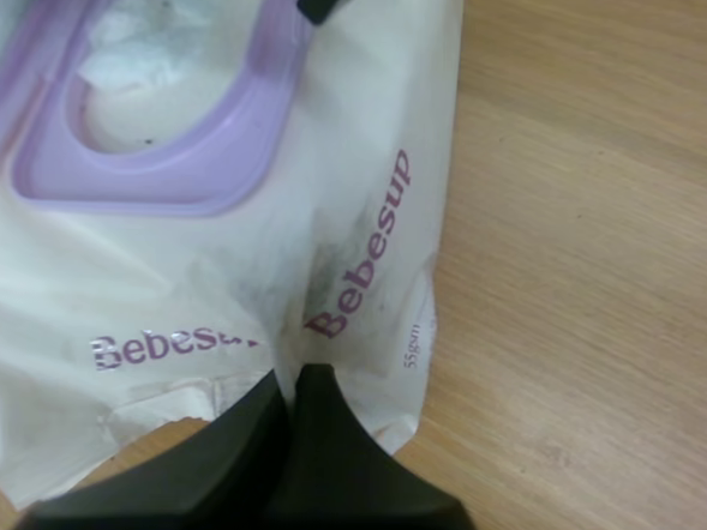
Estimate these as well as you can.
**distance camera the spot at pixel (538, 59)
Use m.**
0.184 m, roughly.

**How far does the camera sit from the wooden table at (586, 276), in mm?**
Roughly 156 mm.

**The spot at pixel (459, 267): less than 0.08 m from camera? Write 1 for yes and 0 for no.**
0

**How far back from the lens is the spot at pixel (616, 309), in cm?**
That's 15.1 cm.

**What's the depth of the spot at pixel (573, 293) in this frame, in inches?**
It's roughly 6.1 in from the lens.

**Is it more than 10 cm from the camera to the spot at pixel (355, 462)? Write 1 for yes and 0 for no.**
0

